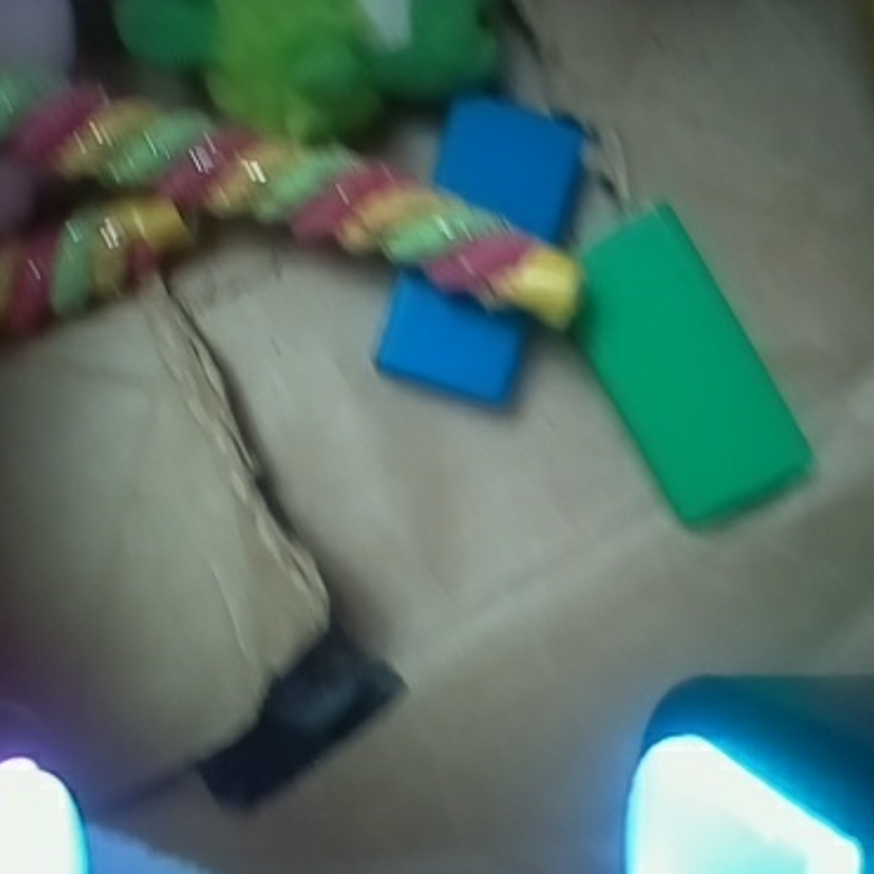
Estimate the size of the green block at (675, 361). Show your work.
Physical size ≈ 6.5 cm
Edges: (605, 239), (756, 501)
Size in pixels = √((756 - 605)² + (501 - 239)²) = 302 px
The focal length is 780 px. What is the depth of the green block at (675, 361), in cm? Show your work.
Depth = focal length · physical size / size in pixels = 780 · 6.5 / 302 = 16.8 cm
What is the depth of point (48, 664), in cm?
19.1
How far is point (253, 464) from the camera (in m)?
0.19
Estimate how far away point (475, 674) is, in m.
0.18
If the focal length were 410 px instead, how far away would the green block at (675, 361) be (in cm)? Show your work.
Depth = focal length · physical size / size in pixels = 410 · 6.5 / 302 = 8.8 cm
